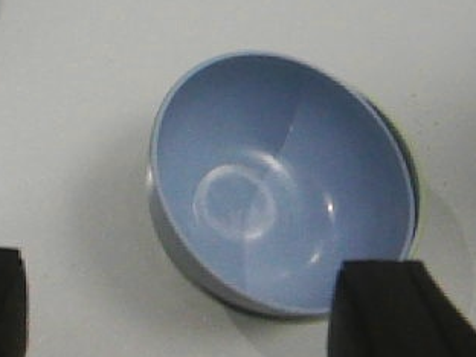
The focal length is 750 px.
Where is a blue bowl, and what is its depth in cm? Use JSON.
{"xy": [284, 177], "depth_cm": 42.1}
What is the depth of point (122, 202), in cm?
42.6
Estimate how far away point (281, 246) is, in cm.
40.7
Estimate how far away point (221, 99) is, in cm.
39.9
